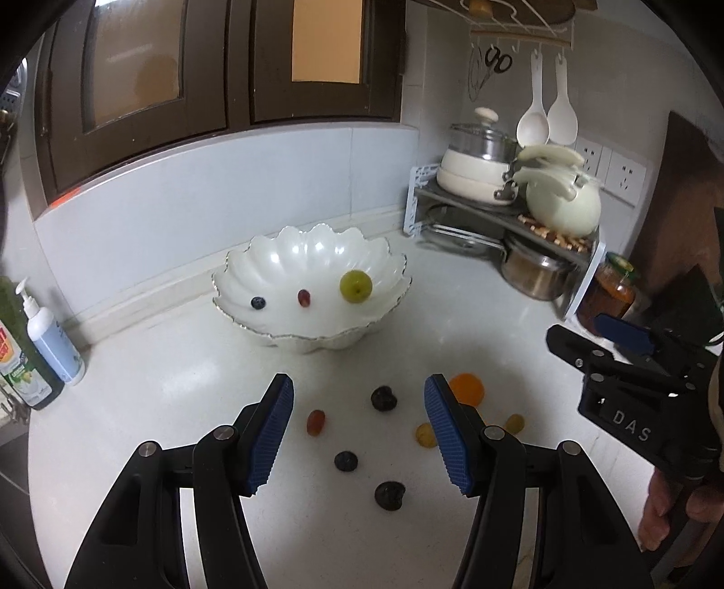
the white scalloped bowl @ (254, 277) camera depth	0.436 m.
nearest to cam (the spot at (437, 380)|the green fruit @ (356, 286))	The spot at (437, 380).
nearest pick (the red grape @ (304, 297), the spot at (588, 376))	The spot at (588, 376).
less depth (the blueberry @ (258, 303) vs the spot at (337, 382))	The spot at (337, 382).
